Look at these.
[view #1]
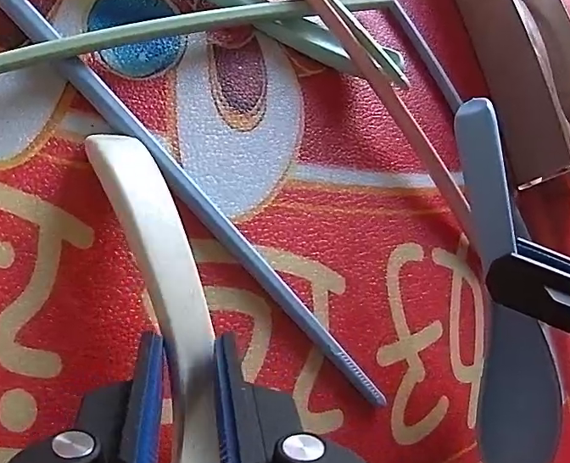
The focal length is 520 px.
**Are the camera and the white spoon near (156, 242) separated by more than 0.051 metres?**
yes

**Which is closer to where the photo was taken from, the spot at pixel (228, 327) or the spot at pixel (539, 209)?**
the spot at pixel (228, 327)

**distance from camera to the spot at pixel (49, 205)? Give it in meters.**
0.130 metres

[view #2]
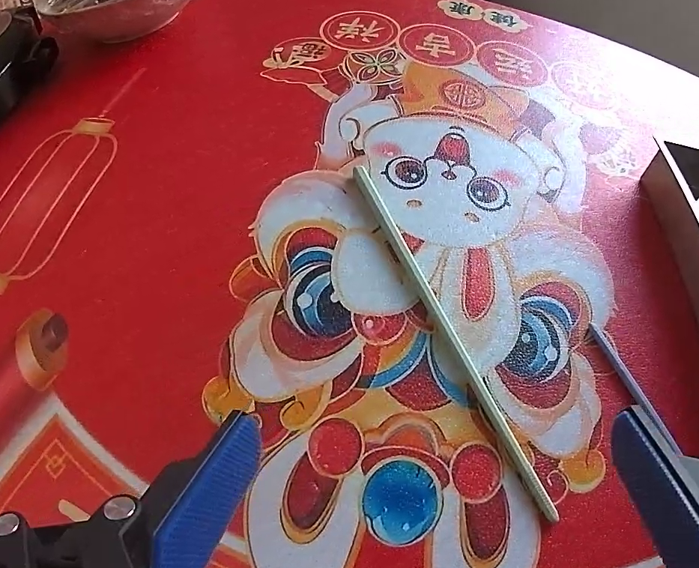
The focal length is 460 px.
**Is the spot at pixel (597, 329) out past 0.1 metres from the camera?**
yes

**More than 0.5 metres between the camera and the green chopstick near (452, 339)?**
no

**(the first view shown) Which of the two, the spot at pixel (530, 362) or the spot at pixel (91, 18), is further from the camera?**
the spot at pixel (530, 362)

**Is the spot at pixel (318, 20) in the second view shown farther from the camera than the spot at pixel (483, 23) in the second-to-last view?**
yes

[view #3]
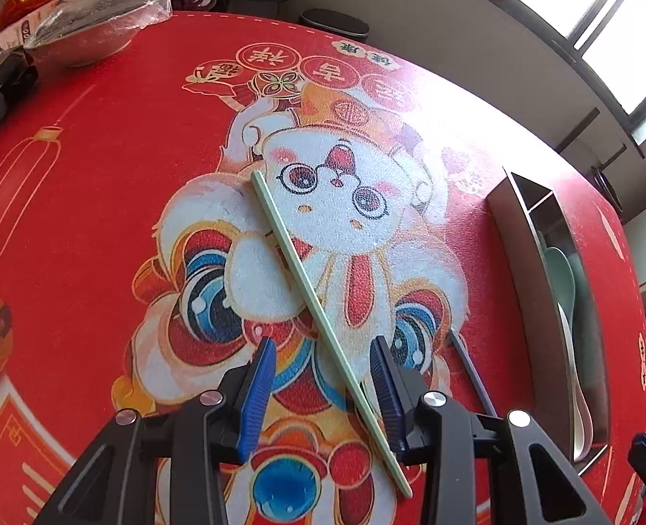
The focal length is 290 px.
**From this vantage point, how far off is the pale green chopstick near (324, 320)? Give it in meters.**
0.158 metres

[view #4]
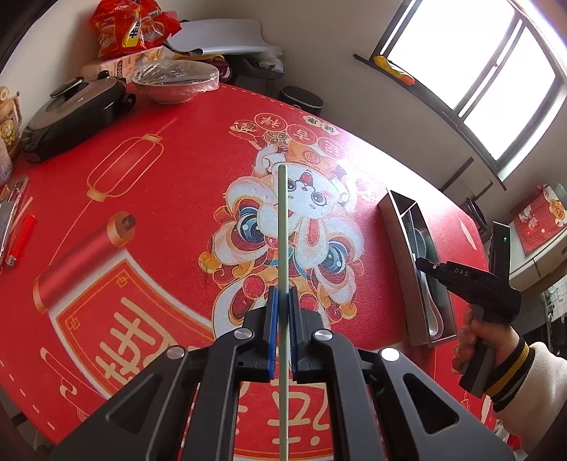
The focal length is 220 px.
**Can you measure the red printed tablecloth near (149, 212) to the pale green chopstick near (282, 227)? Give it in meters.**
0.184 metres

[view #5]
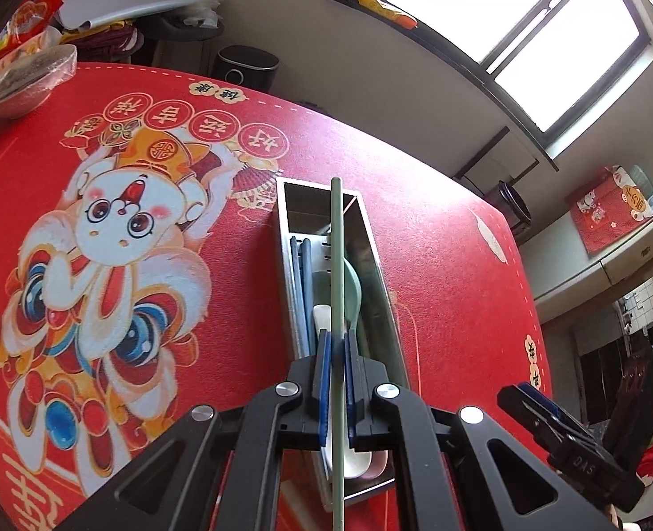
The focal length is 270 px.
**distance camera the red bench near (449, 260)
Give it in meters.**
0.379 metres

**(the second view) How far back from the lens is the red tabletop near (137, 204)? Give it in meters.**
0.265 metres

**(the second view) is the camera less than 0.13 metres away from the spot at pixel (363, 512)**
no

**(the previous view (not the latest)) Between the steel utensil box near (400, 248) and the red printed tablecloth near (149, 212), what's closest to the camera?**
the red printed tablecloth

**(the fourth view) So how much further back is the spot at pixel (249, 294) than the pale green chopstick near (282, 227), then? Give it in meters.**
0.082 metres

